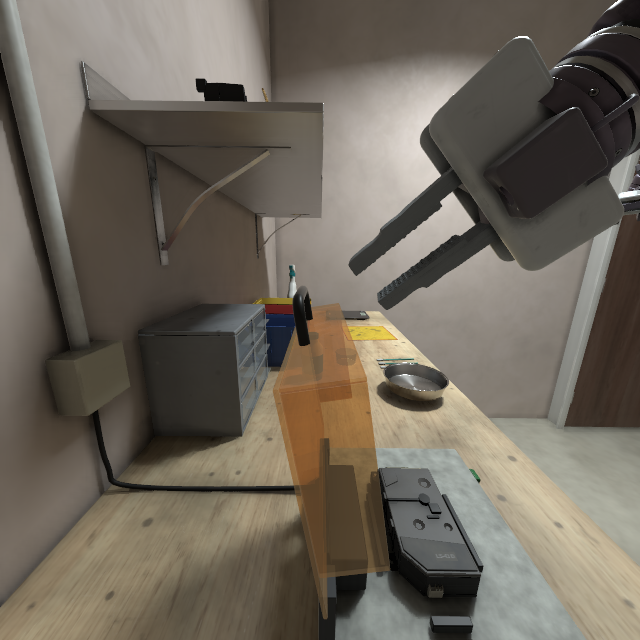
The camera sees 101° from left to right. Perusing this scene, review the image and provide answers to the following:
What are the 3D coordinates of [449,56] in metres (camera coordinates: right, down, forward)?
(0.728, -1.482, 1.465)

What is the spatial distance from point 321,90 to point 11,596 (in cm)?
205.2

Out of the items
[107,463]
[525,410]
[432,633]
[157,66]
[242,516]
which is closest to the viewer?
[432,633]

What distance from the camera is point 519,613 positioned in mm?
206

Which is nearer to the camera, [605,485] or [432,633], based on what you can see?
[432,633]

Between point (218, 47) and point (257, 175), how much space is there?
487mm

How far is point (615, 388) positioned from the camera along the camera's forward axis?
1849mm

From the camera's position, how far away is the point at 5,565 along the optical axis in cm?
24.9

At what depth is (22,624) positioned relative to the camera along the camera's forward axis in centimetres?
23.3

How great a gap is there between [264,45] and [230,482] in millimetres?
1892

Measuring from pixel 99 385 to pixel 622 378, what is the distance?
9.348 ft

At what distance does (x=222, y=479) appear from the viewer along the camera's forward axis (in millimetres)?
384

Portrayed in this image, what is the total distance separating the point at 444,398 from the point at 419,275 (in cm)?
52.7

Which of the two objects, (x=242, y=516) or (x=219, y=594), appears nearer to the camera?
(x=219, y=594)

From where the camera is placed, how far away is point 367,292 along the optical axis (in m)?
1.794

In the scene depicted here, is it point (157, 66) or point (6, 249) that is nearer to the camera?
point (6, 249)

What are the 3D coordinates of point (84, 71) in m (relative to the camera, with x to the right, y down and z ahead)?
(-0.291, -0.307, 0.322)

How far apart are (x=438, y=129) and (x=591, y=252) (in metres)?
2.354

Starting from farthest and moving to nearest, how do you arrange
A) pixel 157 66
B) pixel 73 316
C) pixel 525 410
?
pixel 525 410 > pixel 157 66 > pixel 73 316

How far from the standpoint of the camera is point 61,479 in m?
0.303

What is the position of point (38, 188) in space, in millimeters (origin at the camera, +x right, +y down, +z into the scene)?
(-285, -133, 264)

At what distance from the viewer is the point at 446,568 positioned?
21.2 cm

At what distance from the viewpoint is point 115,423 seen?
1.255ft
